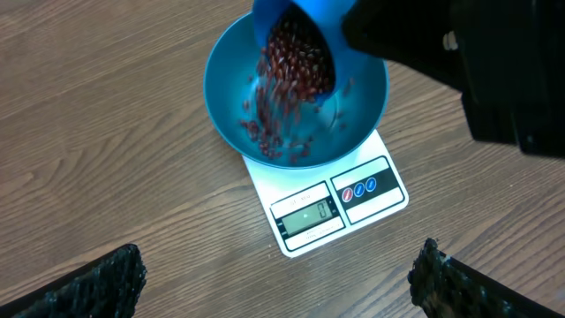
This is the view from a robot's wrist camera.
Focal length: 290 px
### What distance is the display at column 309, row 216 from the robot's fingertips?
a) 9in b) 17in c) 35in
a

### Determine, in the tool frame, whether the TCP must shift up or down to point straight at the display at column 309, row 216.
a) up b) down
b

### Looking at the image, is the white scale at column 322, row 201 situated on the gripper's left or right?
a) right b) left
a

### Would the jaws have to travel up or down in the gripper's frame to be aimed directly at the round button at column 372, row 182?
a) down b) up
a

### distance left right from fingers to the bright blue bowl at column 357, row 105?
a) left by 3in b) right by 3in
b

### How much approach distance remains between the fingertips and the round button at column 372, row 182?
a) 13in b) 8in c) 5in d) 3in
b

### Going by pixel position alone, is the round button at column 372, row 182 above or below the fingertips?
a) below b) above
b

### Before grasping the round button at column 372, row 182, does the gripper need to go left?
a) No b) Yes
a

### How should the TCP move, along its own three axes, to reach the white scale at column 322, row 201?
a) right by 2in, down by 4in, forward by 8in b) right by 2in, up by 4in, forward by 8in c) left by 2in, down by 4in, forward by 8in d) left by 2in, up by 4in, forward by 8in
a

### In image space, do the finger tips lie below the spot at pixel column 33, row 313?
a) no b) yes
a

